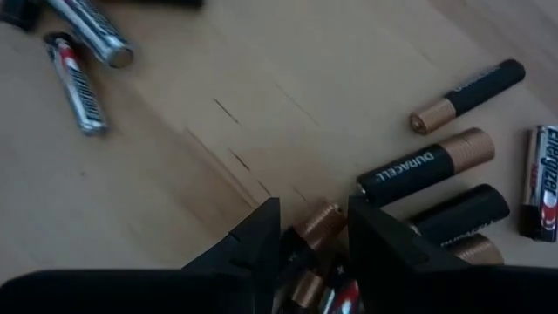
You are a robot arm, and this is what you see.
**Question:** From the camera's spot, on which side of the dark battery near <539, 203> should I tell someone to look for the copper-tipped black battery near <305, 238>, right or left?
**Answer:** Left

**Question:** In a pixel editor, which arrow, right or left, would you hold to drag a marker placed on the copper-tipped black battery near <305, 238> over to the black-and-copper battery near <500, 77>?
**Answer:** Right

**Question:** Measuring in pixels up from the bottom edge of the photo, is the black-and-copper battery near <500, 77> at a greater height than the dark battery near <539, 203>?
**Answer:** Yes

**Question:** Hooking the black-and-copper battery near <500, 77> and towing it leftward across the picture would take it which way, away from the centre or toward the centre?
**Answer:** Toward the centre

